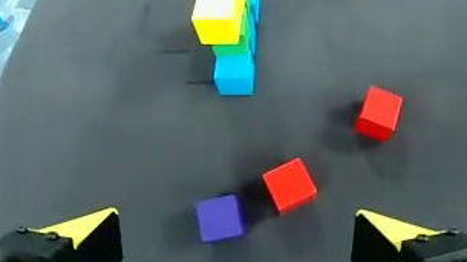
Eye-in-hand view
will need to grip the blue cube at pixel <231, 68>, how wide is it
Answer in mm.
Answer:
Approx. 34 mm
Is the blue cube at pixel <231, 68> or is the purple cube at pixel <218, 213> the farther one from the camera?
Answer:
The blue cube
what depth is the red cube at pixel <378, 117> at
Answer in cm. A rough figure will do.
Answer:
Approx. 24 cm
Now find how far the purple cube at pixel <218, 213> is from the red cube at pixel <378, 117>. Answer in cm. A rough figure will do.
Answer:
Approx. 14 cm
